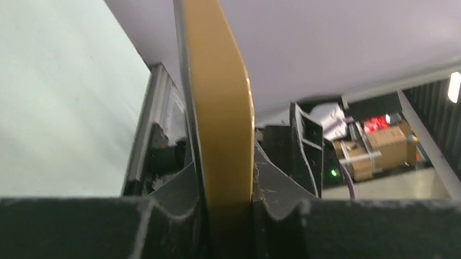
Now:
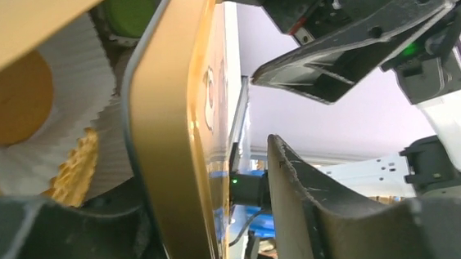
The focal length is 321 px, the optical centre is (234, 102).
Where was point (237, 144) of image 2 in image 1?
[155, 124]
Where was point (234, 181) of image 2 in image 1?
[153, 156]
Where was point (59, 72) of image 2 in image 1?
out of view
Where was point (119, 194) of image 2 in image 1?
on the gripper
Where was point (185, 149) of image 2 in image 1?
moved
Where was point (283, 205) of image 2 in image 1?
on the gripper
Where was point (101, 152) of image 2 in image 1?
out of view
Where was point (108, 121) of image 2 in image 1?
out of view
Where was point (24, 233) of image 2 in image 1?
on the gripper
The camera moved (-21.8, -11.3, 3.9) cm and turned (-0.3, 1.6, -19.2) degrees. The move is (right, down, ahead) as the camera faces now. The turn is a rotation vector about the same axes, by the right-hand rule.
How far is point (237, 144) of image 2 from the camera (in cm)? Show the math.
In image 1: (155, 124)
Lens distortion: small
With the camera's turn undone = (155, 124) rotated by (0.3, -1.6, 19.2) degrees = (143, 94)
Shift in x = 143 - 237 = -94 px
Pixels from centre = 143 - 234 = -91 px
Depth = (focal length * move right - pixels from centre * move ahead) / shift = (321 * (-21.8) - (-91) * 3.9) / (-94) = (-6997.8 - (-354.9)) / (-94) = -6642.9 / (-94) = 70.7 cm
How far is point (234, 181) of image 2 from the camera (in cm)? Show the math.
In image 1: (153, 156)
Lens distortion: small
With the camera's turn undone = (153, 156) rotated by (0.3, -1.6, 19.2) degrees = (130, 123)
Shift in x = 130 - 234 = -104 px
Pixels from centre = 130 - 234 = -104 px
Depth = (focal length * move right - pixels from centre * move ahead) / shift = (321 * (-21.8) - (-104) * 3.9) / (-104) = (-6997.8 - (-405.6)) / (-104) = -6592.2 / (-104) = 63.4 cm
